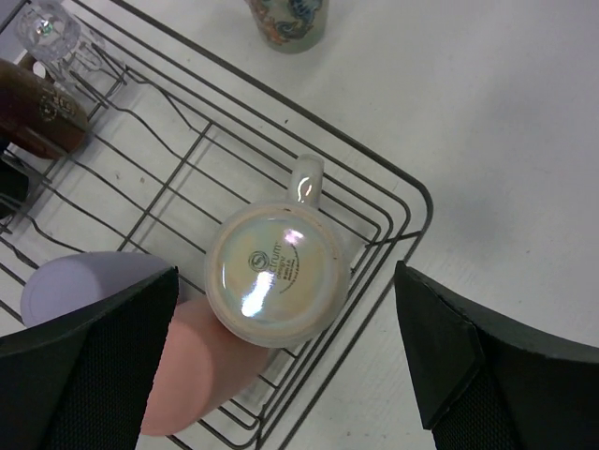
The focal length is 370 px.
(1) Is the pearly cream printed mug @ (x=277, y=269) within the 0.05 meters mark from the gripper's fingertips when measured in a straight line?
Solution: no
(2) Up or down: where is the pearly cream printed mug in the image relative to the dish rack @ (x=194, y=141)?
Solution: down
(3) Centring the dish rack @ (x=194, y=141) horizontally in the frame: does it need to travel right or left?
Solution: right
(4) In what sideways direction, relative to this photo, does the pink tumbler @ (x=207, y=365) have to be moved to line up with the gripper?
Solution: right
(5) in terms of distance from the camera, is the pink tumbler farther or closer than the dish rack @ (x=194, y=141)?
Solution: closer
